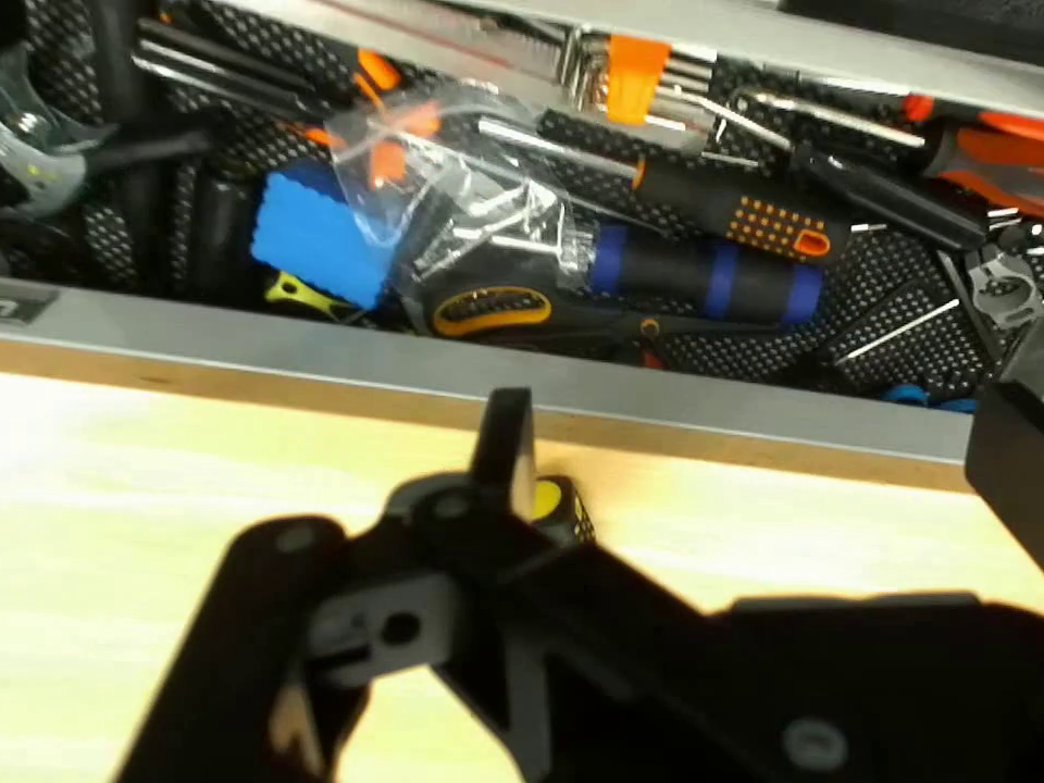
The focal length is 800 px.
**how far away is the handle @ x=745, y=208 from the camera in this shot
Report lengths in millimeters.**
437 mm, roughly.

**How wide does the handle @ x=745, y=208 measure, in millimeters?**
About 37 mm, judging by the image.

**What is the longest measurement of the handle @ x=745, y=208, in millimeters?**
Around 124 mm long.

